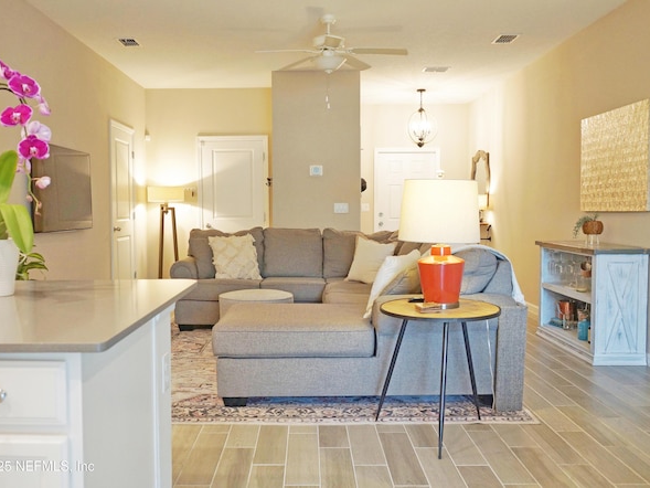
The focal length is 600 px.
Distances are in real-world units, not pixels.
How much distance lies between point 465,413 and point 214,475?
145 centimetres

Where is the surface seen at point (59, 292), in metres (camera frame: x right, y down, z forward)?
(-0.81, 0.15, 1.84)

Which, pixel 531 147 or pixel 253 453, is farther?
pixel 531 147

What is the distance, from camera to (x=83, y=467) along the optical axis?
48.8 inches

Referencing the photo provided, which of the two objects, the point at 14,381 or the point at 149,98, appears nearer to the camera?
the point at 14,381

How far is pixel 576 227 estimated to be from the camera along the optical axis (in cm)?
486

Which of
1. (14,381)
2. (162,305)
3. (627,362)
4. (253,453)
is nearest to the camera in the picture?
(14,381)

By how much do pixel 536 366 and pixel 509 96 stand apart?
13.0ft

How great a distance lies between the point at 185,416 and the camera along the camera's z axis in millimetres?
3211

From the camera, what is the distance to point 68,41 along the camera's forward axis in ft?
17.6

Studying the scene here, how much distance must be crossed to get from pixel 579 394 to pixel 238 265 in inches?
127

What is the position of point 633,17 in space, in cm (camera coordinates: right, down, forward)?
(225, -165, 439)

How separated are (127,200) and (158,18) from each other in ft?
9.12

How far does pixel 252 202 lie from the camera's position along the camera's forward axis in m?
7.88

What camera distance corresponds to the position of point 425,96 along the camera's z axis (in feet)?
28.0

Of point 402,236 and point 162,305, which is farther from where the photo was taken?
point 402,236

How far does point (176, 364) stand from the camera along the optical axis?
14.0ft

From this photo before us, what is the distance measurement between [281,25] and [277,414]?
11.0 feet

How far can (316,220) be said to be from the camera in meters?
7.09

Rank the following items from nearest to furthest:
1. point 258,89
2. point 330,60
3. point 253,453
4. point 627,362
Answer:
point 253,453, point 627,362, point 330,60, point 258,89

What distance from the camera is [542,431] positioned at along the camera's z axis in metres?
3.02

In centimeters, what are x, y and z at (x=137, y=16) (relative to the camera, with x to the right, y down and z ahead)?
(-151, -183, 484)

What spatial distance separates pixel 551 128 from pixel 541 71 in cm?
69
